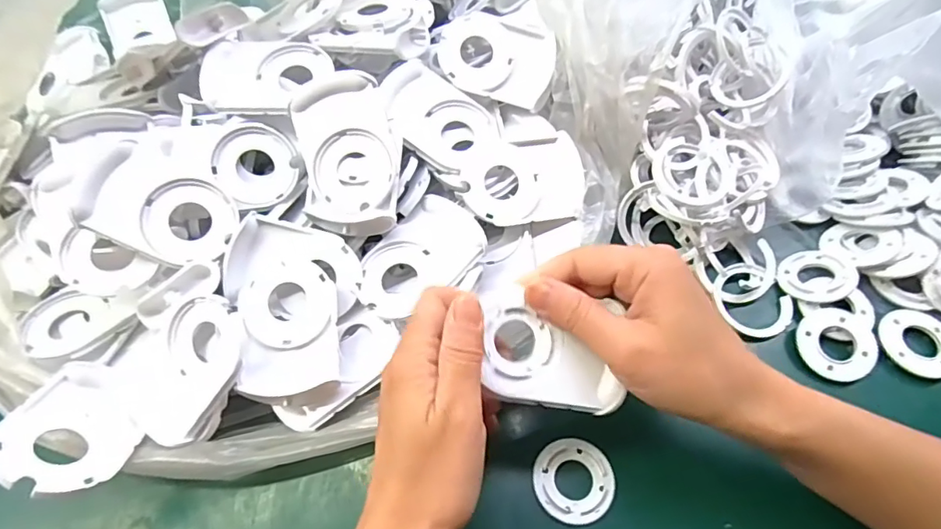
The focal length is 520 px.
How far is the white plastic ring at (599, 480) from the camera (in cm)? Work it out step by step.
Edge pixels: (574, 437), (574, 526)
Physical size ≈ 5.0 cm
Size in pixels = 526 - 437 = 89 px
Depth = focal length * physical size / size in pixels = 520 * 5.0 / 89 = 29.2 cm
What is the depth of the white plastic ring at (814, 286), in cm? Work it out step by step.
Edge pixels: (778, 266), (857, 286)
Physical size ≈ 5.5 cm
Size in pixels = sqrt((857 - 778)^2 + (286 - 266)^2) = 81 px
Depth = focal length * physical size / size in pixels = 520 * 5.5 / 81 = 35.3 cm
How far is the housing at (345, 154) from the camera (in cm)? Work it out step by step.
Edge pixels: (338, 71), (362, 237)
Physical size ≈ 10.6 cm
Size in pixels = sqrt((362 - 338)^2 + (237 - 71)^2) = 168 px
Depth = focal length * physical size / size in pixels = 520 * 10.6 / 168 = 32.8 cm
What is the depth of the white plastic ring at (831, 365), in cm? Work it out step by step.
Edge pixels: (796, 345), (877, 345)
Physical size ≈ 5.1 cm
Size in pixels = 877 - 796 = 81 px
Depth = focal length * physical size / size in pixels = 520 * 5.1 / 81 = 32.7 cm
